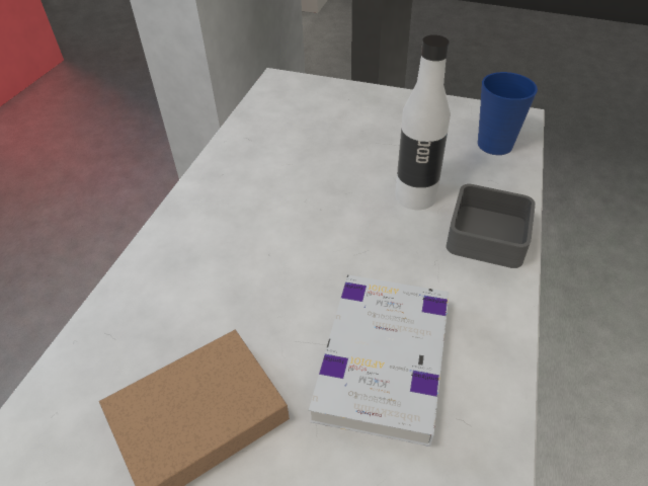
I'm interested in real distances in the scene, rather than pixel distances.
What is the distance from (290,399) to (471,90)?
7.493 feet

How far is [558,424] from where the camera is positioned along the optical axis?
135.4 cm

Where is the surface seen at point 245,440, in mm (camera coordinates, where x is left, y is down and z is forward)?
(73, 185, 510)

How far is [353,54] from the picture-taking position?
162.2 cm

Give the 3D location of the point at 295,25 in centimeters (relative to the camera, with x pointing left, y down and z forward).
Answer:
(12.0, -91.3, 227.8)

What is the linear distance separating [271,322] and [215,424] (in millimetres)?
145

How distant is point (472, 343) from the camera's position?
0.59 m

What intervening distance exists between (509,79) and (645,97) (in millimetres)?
2116

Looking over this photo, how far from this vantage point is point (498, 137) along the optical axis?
805 millimetres

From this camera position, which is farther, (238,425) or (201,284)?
(201,284)

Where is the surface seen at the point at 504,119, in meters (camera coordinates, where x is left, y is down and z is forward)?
(-0.267, -0.182, 0.778)

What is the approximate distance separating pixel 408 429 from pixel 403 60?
1.84 m

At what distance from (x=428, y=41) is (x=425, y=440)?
42.9cm

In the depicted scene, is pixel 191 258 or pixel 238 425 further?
pixel 191 258

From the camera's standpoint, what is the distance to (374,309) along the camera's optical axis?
59.7cm

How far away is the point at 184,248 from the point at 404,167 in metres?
0.30

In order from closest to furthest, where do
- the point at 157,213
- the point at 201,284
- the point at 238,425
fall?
1. the point at 238,425
2. the point at 201,284
3. the point at 157,213

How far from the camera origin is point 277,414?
20.31 inches

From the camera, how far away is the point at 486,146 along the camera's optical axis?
82.9 cm

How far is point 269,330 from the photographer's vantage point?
612 mm

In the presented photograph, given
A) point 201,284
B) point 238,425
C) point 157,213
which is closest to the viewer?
point 238,425

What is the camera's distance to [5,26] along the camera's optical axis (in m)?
2.41
